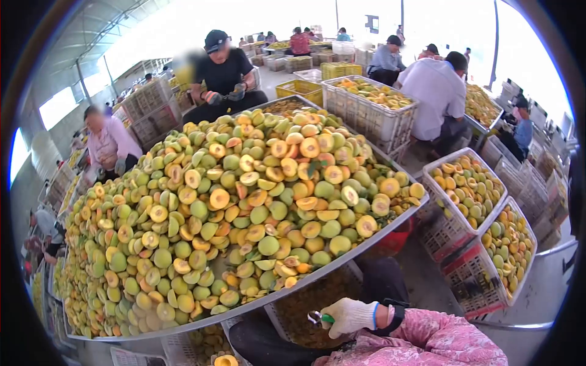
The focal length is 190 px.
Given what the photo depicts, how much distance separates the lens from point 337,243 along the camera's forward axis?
519 millimetres

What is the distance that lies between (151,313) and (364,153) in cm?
95.2

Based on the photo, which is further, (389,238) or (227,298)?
(389,238)

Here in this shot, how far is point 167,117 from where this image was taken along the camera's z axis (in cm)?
143.1

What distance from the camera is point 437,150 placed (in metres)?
1.332

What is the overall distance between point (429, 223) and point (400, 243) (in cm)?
17.7

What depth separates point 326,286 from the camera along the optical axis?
714 mm

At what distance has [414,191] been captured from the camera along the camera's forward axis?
57.1 centimetres

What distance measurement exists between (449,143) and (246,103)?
5.593 ft

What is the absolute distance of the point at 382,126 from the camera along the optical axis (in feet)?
2.734

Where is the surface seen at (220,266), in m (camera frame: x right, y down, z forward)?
(-0.250, 0.237, 0.546)

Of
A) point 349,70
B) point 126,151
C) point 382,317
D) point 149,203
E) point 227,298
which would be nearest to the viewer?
point 382,317

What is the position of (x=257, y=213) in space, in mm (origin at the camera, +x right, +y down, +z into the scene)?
(-127, 63, 582)

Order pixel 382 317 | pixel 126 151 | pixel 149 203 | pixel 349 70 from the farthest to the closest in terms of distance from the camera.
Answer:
1. pixel 349 70
2. pixel 126 151
3. pixel 149 203
4. pixel 382 317

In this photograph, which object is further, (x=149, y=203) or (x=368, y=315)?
(x=149, y=203)

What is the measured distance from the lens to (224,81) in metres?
1.231

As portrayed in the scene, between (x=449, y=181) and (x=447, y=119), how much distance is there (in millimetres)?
968

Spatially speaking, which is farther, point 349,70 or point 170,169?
point 349,70

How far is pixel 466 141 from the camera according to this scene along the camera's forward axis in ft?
4.130

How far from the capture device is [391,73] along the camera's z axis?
6.247 feet

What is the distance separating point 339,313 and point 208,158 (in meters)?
0.635

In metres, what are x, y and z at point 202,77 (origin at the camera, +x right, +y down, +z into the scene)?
(-0.794, -0.977, 1.200)

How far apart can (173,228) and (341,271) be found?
2.118 feet
